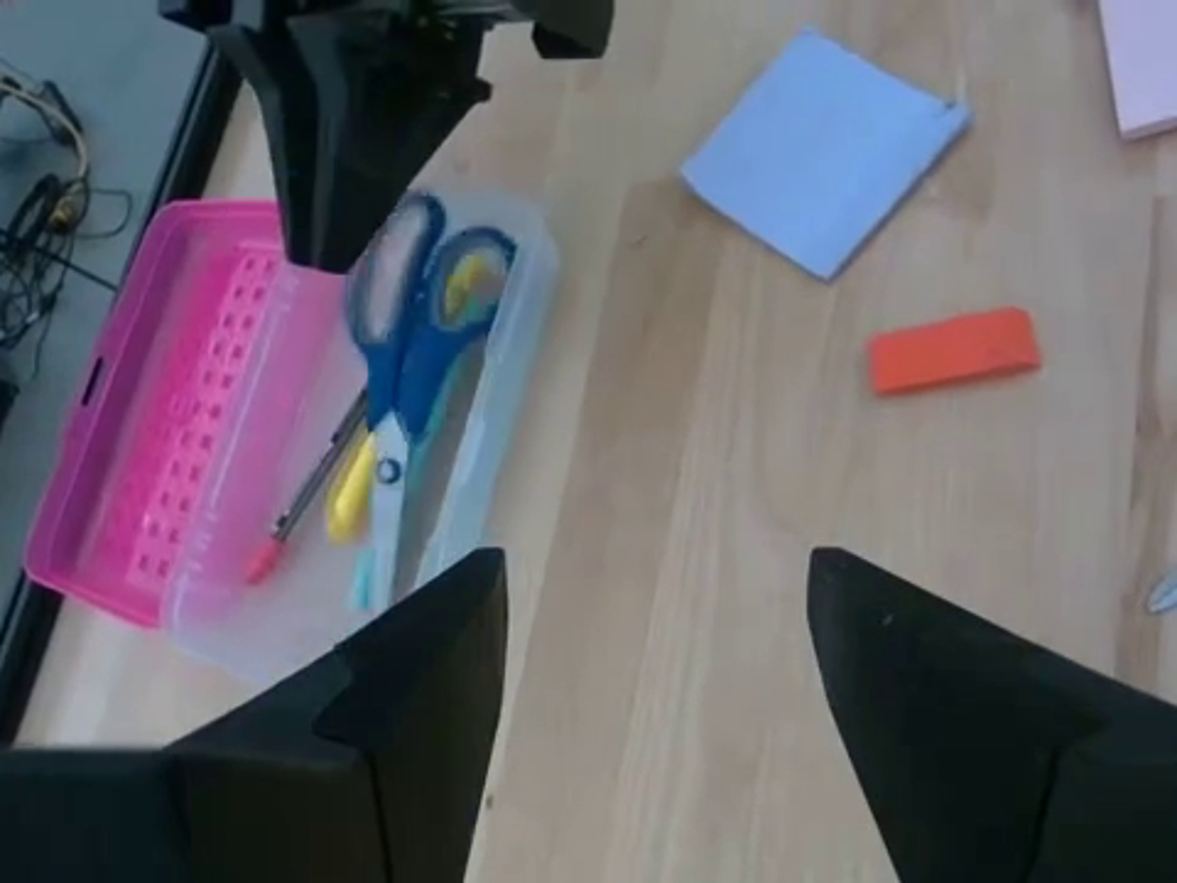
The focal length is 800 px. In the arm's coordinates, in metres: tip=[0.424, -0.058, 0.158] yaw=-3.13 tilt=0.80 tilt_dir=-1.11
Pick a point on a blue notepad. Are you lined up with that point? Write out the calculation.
Blue notepad: at (832, 138)
Where the gripper would land if lowered vertically: (838, 673)
Offset right in the picture: about 0.020 m
Offset up in the picture: about 0.192 m
Picture right, in the arm's axes = (cos(yaw), sin(yaw)) = (cos(-3.13), sin(-3.13)) = (-1.000, -0.012)
Picture up, in the arm's axes = (-sin(yaw), cos(yaw)) = (0.012, -1.000)
Move = offset right * picture right + offset up * picture up = 0.020 * (-1.000, -0.012) + 0.192 * (0.012, -1.000) = (-0.018, -0.192) m
Target = tip + move = (0.424, -0.058) + (-0.018, -0.192) = (0.406, -0.250) m
Length of the move = sqrt((-0.018)^2 + (-0.192)^2) = 0.193 m
Lined up (within 0.02 m)? 0.193 >= 0.02, so no
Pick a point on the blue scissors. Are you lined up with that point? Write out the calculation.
Blue scissors: at (427, 280)
Where the gripper would land if lowered vertically: (838, 673)
Offset right in the picture: about -0.148 m
Offset up in the picture: about 0.164 m
Picture right, in the arm's axes = (cos(yaw), sin(yaw)) = (cos(-3.13), sin(-3.13)) = (-1.000, -0.012)
Picture up, in the arm's axes = (-sin(yaw), cos(yaw)) = (0.012, -1.000)
Move = offset right * picture right + offset up * picture up = -0.148 * (-1.000, -0.012) + 0.164 * (0.012, -1.000) = (0.150, -0.162) m
Target = tip + move = (0.424, -0.058) + (0.150, -0.162) = (0.574, -0.220) m
Length of the move = sqrt(0.150^2 + (-0.162)^2) = 0.221 m
Lined up (within 0.02 m)? 0.221 >= 0.02, so no
